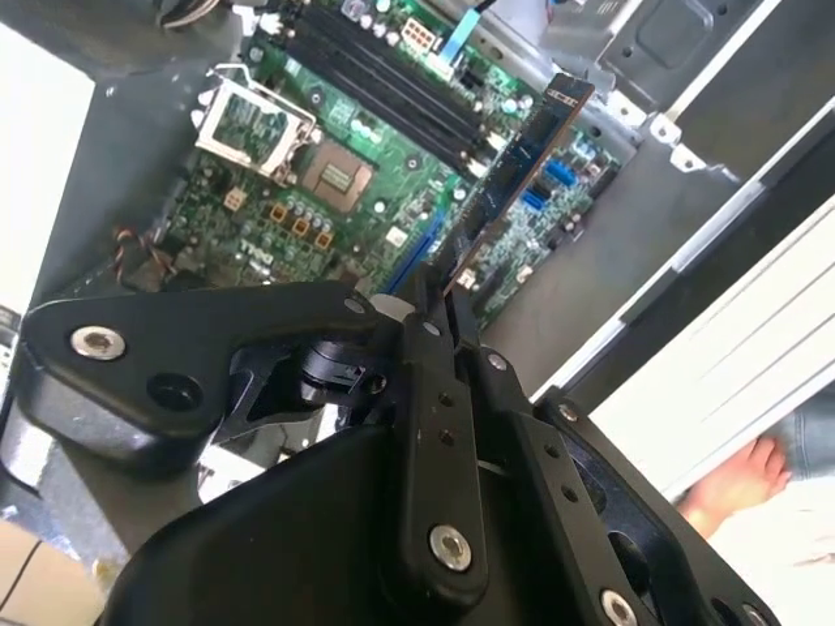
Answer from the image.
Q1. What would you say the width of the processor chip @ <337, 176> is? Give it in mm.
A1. approximately 40 millimetres

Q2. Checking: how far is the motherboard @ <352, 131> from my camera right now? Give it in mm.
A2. approximately 344 millimetres

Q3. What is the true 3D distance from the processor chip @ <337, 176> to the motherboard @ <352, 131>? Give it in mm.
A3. approximately 33 millimetres

